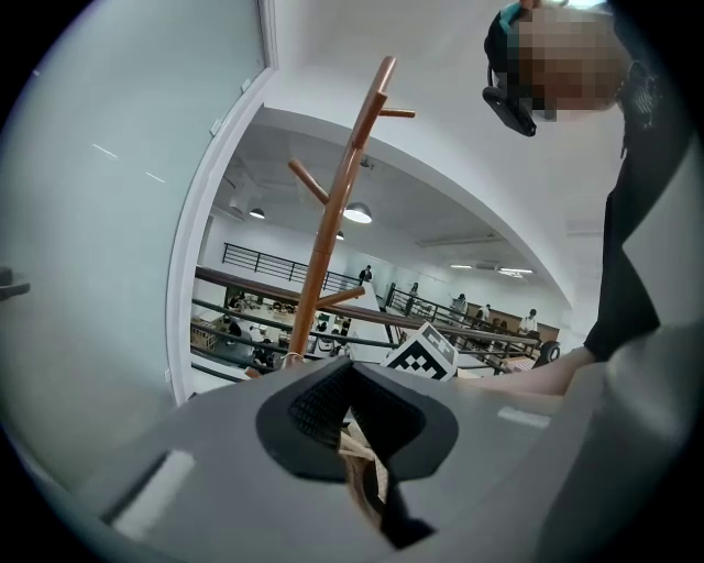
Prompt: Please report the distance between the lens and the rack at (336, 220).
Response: 24.4 cm

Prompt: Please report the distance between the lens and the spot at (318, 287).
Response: 26.4 cm

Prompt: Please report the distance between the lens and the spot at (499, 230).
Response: 151.9 cm

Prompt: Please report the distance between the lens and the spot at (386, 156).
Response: 112.2 cm

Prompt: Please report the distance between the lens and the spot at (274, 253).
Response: 670.2 cm

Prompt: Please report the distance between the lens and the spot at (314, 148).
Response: 302.7 cm

